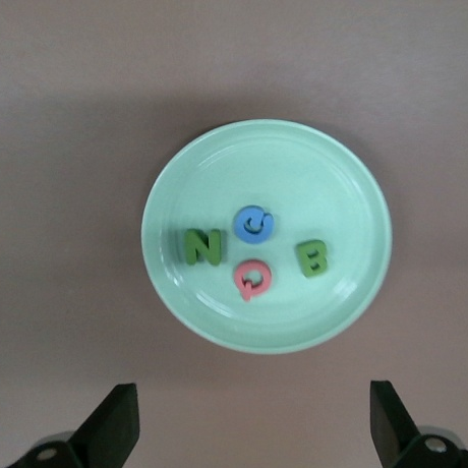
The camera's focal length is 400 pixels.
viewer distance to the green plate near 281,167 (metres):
0.32
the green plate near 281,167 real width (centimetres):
20
